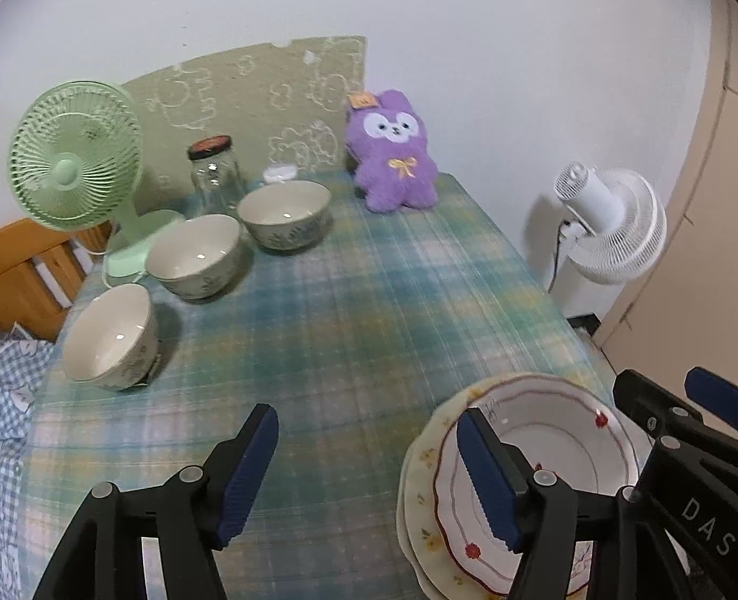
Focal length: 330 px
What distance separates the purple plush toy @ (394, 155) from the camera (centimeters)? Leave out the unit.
47.5

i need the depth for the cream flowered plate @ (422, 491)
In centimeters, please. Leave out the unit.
19.3

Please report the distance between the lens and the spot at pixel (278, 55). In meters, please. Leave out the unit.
0.423

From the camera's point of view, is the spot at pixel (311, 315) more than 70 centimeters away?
nope

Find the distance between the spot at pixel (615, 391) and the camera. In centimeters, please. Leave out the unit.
11.1

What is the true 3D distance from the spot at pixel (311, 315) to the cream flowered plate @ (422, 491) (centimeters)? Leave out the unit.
22.5

